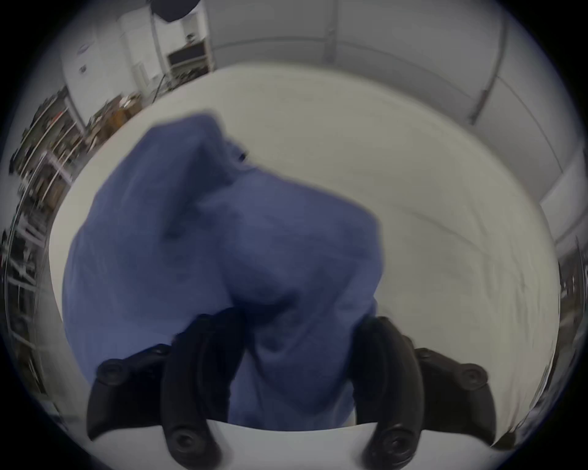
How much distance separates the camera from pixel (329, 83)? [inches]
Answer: 9.1in, roughly.
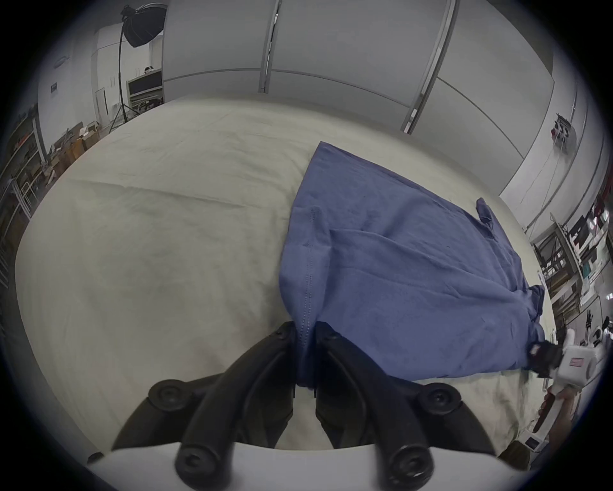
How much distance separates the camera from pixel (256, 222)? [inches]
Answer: 7.0in, roughly.
